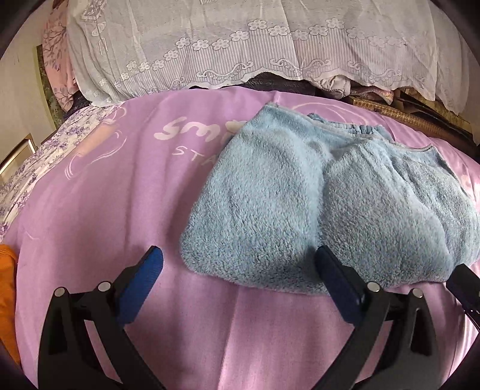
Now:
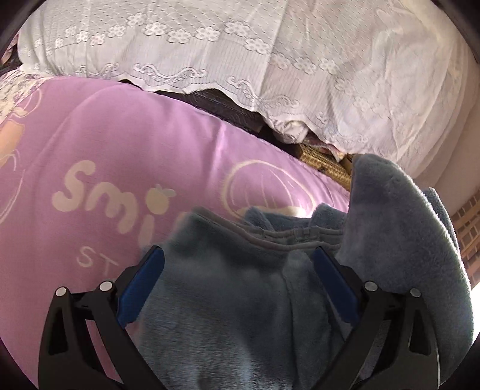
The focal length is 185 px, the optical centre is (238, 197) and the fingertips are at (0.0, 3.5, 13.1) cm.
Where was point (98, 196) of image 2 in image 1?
[189, 127]
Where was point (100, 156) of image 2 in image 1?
[189, 114]
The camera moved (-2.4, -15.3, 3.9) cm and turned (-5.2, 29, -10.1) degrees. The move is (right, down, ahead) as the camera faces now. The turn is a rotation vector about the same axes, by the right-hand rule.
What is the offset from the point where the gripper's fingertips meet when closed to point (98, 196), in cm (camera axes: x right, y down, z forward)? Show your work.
In image 1: (189, 127)
Lens distortion: too large to triangulate
Estimated depth ≈ 15.7 cm
Right of the camera ≈ -15.0 cm
Down from the camera ≈ 0.0 cm
Offset = (right, down, depth) - fingertips = (-15.0, 0.0, 15.7) - (0.0, 3.5, 13.1) = (-15.0, -3.5, 2.6) cm
Is that point where the fingertips would close? no
